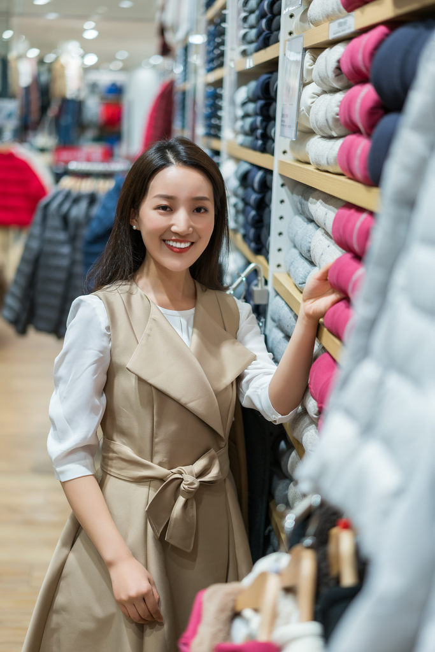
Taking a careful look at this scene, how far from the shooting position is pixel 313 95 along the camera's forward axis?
51.9 inches

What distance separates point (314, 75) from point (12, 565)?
217cm

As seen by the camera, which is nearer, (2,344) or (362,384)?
(362,384)

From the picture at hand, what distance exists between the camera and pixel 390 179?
1.97 feet

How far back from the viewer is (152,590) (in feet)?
4.39

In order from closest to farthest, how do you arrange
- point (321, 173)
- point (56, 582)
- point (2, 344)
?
1. point (321, 173)
2. point (56, 582)
3. point (2, 344)

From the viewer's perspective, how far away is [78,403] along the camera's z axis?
4.59ft

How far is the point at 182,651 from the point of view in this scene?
2.63 feet

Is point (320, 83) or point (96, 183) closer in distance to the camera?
point (320, 83)

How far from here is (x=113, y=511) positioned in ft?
4.73

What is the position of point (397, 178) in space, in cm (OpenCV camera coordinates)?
(17, -14, 59)

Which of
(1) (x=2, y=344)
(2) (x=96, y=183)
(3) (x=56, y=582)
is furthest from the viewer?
(1) (x=2, y=344)

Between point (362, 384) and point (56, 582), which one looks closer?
point (362, 384)

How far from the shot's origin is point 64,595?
145 centimetres

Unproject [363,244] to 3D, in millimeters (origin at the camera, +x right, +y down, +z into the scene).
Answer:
(220, -123, 938)

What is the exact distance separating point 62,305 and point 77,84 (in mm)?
7025

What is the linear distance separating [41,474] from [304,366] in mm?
2263

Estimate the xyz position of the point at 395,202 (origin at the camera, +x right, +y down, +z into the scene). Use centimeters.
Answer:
(17, -12, 60)

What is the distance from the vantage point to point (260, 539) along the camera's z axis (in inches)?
67.1

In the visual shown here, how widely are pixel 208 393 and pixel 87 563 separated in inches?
19.3

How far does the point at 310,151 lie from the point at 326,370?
462 millimetres

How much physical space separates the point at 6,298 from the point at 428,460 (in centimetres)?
356

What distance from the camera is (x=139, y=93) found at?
10.2 m
